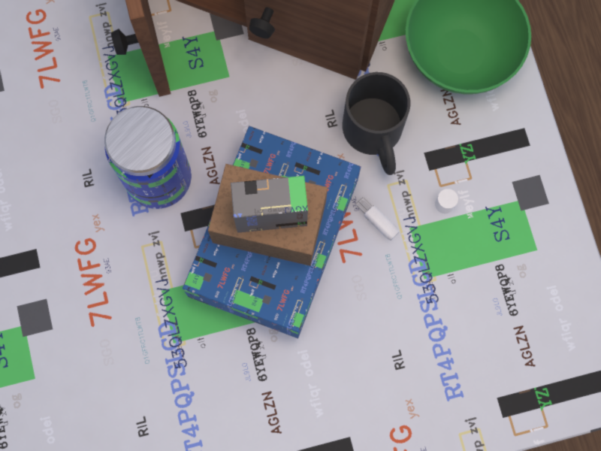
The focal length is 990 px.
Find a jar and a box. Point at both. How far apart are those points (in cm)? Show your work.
Jar: pixel (148, 156), depth ≈ 96.8 cm
Box: pixel (270, 204), depth ≈ 91.2 cm
Offset in the image plane ≈ 13.0 cm
Depth offset = 96.8 - 91.2 = 5.6 cm
Straight-line distance = √(offset in the image plane² + depth offset²) = √(13.0² + 5.6²) = 14.2 cm
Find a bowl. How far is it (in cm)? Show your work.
Location: (468, 42)
Edge pixels: (408, 46), (530, 46)
Apparent span = 530 - 408 = 122 px
Actual span ≈ 13.4 cm
Depth = focal length · actual span / apparent span = 990 · 13.4 / 122 = 108.7 cm
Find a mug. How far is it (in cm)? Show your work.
Location: (376, 113)
Edge pixels: (366, 153), (385, 72)
Apparent span = √((385 - 366)² + (153 - 72)²) = 83 px
Actual span ≈ 9.5 cm
Depth = focal length · actual span / apparent span = 990 · 9.5 / 83 = 113.3 cm
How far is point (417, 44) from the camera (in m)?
1.127
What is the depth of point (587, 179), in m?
2.062
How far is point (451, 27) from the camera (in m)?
1.149
